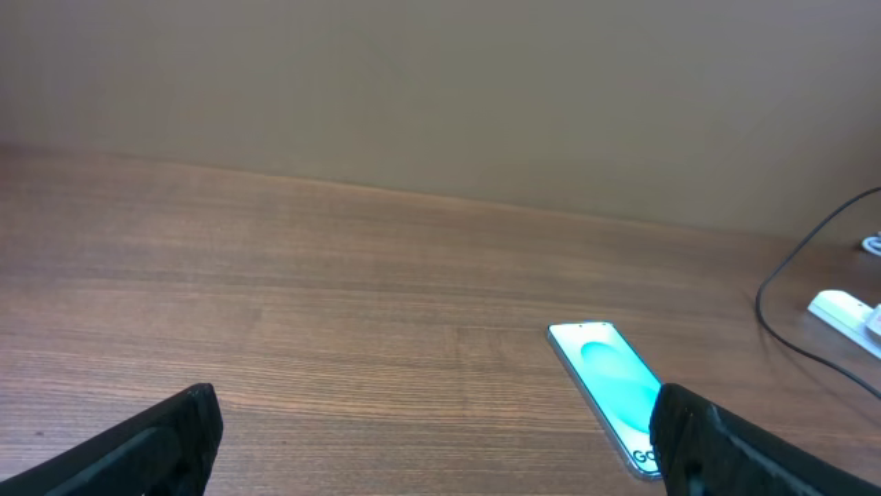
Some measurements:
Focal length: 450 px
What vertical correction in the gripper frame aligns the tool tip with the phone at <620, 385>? 17.7 cm down.
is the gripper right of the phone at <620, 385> Nope.
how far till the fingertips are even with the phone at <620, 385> About 19.7 cm.
